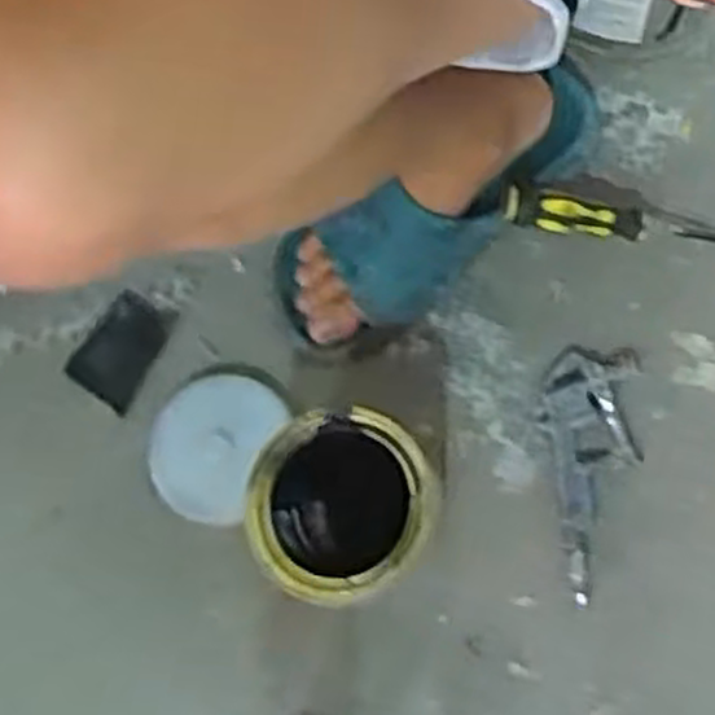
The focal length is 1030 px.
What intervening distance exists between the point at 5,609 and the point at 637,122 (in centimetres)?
55.4

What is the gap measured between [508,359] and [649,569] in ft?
0.551

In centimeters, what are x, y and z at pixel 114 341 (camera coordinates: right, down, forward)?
(-16.7, -1.6, 76.4)

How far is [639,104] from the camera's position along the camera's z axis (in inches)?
29.00

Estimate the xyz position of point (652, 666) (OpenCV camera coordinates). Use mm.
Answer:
(195, 197, 694)

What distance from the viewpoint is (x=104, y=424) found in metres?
0.772

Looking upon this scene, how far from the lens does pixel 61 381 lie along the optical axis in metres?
0.775

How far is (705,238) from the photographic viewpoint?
72.1cm

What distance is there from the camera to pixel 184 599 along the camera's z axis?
0.757 m

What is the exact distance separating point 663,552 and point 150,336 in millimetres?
383

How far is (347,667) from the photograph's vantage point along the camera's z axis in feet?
2.391

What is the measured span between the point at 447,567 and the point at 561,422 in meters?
0.123

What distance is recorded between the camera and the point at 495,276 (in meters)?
0.738

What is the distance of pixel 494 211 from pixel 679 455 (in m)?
0.212

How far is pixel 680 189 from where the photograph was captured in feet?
2.386

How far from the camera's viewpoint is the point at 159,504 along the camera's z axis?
766 mm

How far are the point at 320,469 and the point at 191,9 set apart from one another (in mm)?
522

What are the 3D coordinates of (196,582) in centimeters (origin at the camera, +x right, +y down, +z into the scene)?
(-10.5, 14.7, 76.0)
